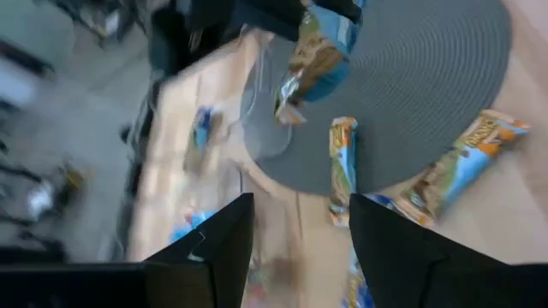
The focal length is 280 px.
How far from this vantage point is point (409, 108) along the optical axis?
335mm

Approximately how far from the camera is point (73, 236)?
212.4cm

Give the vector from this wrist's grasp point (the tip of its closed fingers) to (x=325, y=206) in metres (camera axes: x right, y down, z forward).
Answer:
(0.050, 0.042, 0.231)

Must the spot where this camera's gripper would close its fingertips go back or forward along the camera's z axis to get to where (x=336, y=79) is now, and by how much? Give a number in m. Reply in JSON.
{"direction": "forward", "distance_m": 0.058}

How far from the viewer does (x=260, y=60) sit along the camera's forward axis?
547mm

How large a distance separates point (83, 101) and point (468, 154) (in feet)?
11.808

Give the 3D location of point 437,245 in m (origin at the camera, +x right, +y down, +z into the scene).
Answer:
(0.038, 0.021, 0.065)

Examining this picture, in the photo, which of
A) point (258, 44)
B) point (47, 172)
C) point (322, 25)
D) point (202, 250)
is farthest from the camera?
point (47, 172)

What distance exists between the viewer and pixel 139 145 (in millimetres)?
621

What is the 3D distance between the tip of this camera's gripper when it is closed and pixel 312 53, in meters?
0.091

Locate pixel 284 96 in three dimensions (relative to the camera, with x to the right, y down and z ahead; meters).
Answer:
(0.005, -0.039, 0.181)

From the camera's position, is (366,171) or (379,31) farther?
(379,31)

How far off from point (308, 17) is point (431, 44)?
0.938 ft

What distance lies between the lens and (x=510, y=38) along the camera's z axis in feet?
1.012

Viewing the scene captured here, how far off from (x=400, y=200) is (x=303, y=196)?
118 mm

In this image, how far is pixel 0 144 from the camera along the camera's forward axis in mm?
3057

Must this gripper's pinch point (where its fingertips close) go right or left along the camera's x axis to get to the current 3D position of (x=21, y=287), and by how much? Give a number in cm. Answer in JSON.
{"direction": "left", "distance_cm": 4.3}

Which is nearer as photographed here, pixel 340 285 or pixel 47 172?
pixel 340 285

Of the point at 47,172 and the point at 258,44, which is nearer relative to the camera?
the point at 258,44

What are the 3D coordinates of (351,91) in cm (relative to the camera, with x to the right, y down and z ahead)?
(10.6, -9.2, 39.3)

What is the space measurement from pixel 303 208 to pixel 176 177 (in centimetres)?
28.0

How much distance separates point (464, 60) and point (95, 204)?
2.480m

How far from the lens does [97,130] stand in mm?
2528

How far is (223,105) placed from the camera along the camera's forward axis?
1.788 feet

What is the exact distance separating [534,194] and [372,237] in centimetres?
25.4

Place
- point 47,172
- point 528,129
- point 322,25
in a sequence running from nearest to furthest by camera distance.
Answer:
point 322,25
point 528,129
point 47,172

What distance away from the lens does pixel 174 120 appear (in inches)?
24.30
